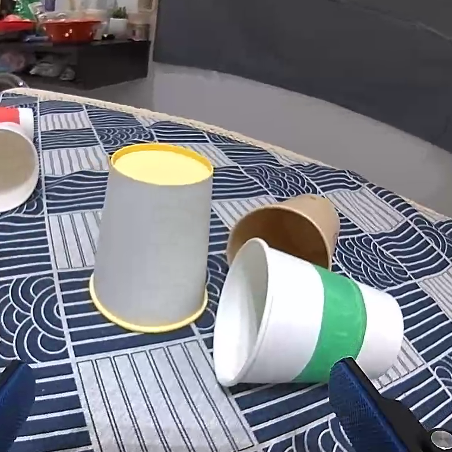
Input: From the camera's view, is it untrue that the yellow-rimmed cup at (147, 285) is not to the left of the brown cup at (302, 226)?
Output: yes
Input: In the camera image, which one lacks the other on its right side: the brown cup at (302, 226) or the yellow-rimmed cup at (147, 285)?
Output: the brown cup
